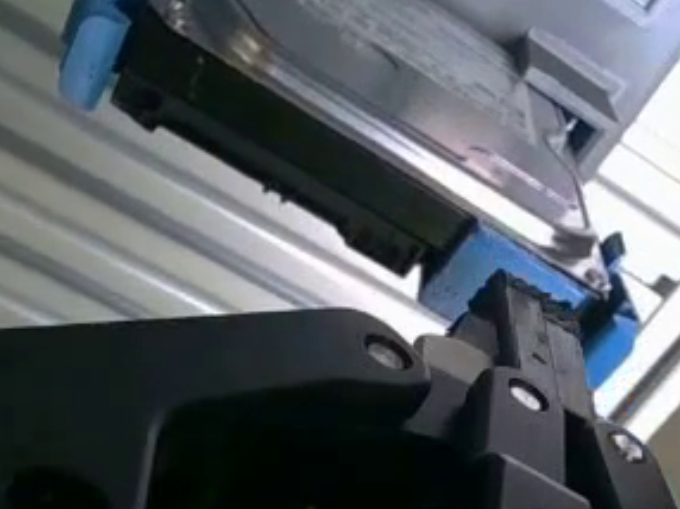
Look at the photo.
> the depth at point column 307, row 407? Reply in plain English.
About 10 cm from the camera.
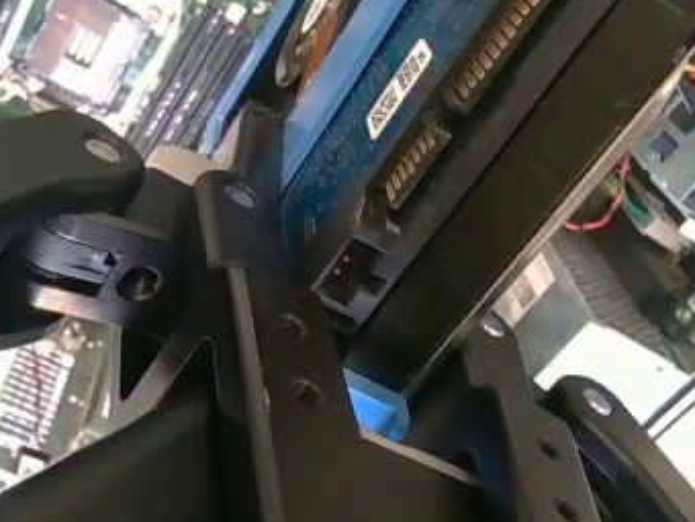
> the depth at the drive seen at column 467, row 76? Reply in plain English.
About 10 cm from the camera.
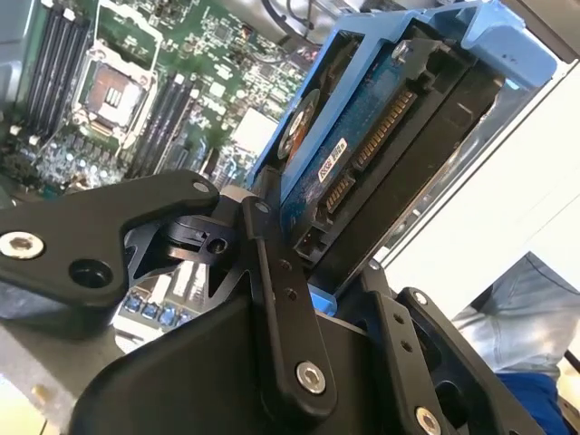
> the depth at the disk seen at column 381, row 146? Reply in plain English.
About 10 cm from the camera.
